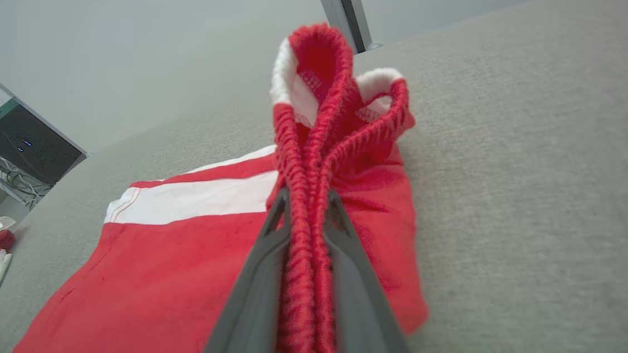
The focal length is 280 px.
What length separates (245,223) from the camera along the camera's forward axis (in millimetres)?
171

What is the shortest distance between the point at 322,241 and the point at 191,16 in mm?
669

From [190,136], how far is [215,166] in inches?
4.58

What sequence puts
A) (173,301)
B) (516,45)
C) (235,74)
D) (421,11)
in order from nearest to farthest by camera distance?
(173,301) < (516,45) < (421,11) < (235,74)

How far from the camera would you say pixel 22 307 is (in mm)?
237

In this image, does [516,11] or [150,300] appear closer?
[150,300]

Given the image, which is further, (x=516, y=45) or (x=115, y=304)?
(x=516, y=45)

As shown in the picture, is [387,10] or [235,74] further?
[235,74]

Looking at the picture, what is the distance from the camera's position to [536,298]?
0.317ft

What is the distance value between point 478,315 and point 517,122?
4.25 inches

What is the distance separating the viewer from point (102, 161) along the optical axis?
1.427 feet

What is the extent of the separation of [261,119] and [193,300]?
188 mm

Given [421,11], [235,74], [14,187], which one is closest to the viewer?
[421,11]

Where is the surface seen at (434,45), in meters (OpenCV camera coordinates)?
(0.109, -0.119, 0.248)

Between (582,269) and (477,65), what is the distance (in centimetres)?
15.6

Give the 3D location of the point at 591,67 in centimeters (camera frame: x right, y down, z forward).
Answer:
(16.4, -6.4, 15.5)

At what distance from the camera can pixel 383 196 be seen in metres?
0.13

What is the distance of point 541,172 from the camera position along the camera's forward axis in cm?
12.6

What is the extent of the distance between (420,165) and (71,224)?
38.5cm

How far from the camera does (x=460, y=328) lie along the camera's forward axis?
10.1 centimetres

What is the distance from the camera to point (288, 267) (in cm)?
7.6

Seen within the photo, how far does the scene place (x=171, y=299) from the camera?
0.14 metres

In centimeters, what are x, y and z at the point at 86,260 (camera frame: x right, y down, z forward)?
(-20.5, 7.6, 23.6)
